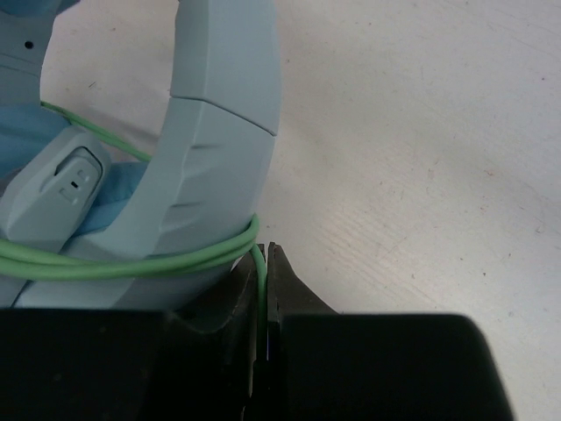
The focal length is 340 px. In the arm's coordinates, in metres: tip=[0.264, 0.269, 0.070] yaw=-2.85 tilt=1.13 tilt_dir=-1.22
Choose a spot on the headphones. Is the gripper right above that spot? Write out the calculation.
Headphones: at (219, 132)
Going straight down, the gripper lands at: (266, 253)
Gap right in the image: about -0.002 m
Gap up in the image: about 0.025 m
Image right, in the arm's axes = (cos(yaw), sin(yaw)) = (cos(-2.85), sin(-2.85)) = (-0.958, -0.287)
Image up, in the arm's axes = (-sin(yaw), cos(yaw)) = (0.287, -0.958)
Move = gap right * image right + gap up * image up = -0.002 * (-0.958, -0.287) + 0.025 * (0.287, -0.958) = (0.009, -0.023) m
New position = tip + move = (0.264, 0.269) + (0.009, -0.023) = (0.273, 0.246) m
Distance to move = sqrt(0.009^2 + (-0.023)^2) = 0.025 m
Lined up (within 0.02 m)? 0.025 >= 0.02, so no
